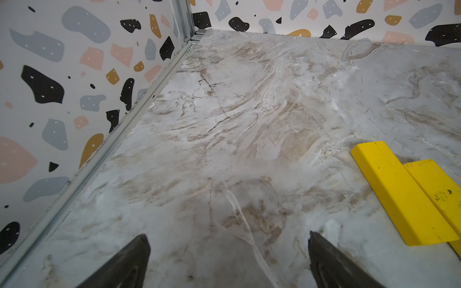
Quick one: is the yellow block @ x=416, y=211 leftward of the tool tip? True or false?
False.
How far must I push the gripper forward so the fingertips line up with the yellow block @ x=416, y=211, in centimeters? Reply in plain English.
Only counting the approach direction, the yellow block @ x=416, y=211 is forward of the fingertip plane by 3.7 centimeters.
